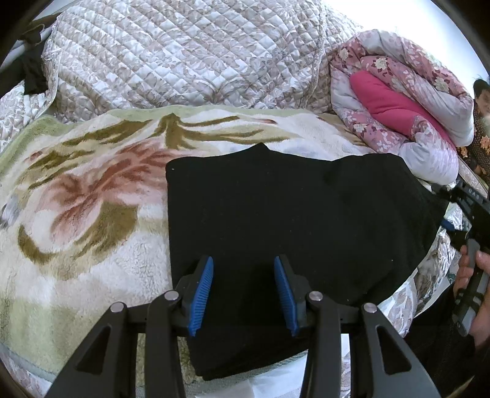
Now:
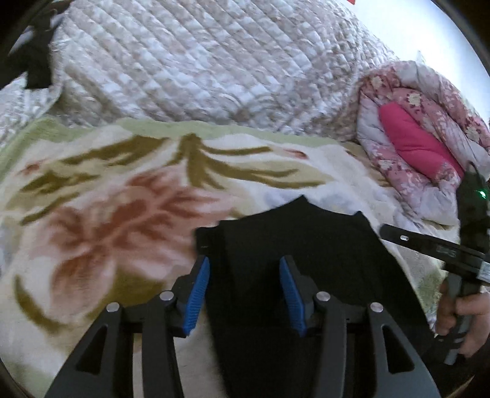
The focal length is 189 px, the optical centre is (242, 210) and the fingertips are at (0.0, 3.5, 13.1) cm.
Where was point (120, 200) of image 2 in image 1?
[110, 163]
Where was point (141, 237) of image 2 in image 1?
[125, 179]
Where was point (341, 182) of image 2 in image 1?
[309, 139]
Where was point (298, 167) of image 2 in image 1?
[263, 128]
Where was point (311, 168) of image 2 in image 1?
[278, 128]
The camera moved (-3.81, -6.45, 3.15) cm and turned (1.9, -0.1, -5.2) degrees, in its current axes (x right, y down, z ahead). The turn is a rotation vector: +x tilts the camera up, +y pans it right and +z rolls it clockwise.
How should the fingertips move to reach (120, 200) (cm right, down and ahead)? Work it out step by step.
Same point in image 1: (110, 163)
Lens distortion: too large to triangulate
Estimated depth ≈ 18.6 cm
Right of the camera ≈ -14.2 cm
Down from the camera ≈ -1.1 cm
Offset = (right, down, depth) - fingertips = (-14.2, -1.1, 18.6) - (0.0, 3.5, 13.1) = (-14.2, -4.6, 5.5) cm
Between the fingers? no
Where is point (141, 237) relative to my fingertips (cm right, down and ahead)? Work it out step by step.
Same point in image 1: (125, 179)
Lens distortion: too large to triangulate
Estimated depth ≈ 15.3 cm
Right of the camera ≈ -9.2 cm
Down from the camera ≈ 2.5 cm
Offset = (right, down, depth) - fingertips = (-9.2, 2.5, 15.3) - (0.0, 3.5, 13.1) = (-9.2, -1.0, 2.2) cm
Between the fingers? no
